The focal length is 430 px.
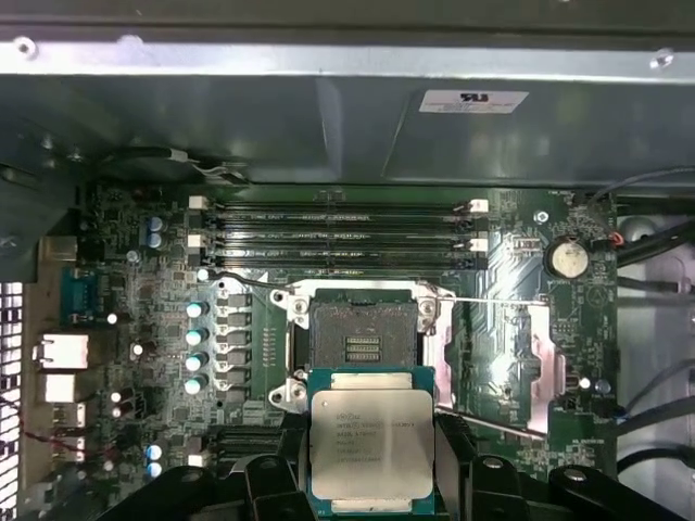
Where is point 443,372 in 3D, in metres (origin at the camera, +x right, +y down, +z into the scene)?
(0.052, 0.056, 0.228)

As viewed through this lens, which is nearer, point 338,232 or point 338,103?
point 338,103

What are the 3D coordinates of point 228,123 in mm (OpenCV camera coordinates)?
(-43, -52, 156)

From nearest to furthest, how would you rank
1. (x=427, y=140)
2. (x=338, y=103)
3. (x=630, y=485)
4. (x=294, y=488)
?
(x=294, y=488)
(x=338, y=103)
(x=427, y=140)
(x=630, y=485)

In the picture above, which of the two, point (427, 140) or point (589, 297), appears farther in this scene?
point (589, 297)

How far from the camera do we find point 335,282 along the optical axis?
0.240 metres

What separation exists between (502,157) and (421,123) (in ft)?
0.197

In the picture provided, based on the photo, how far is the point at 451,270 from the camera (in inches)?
9.49

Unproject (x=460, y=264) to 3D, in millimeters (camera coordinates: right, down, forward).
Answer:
(63, -1, 237)

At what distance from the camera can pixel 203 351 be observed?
24.1 centimetres

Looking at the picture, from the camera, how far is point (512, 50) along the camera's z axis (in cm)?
9.3

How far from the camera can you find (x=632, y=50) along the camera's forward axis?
93 millimetres

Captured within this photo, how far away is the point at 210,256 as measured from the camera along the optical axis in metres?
0.230

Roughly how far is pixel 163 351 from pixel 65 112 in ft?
0.461

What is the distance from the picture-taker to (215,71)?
0.304ft

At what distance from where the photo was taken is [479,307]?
0.241 m

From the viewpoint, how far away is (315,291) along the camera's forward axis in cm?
24.0

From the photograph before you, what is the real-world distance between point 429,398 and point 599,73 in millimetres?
110

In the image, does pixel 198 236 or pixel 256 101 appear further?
pixel 198 236

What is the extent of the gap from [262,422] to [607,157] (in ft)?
0.712

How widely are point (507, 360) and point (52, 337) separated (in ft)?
0.782

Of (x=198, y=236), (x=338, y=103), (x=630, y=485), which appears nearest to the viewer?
(x=338, y=103)

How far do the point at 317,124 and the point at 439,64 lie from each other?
69mm
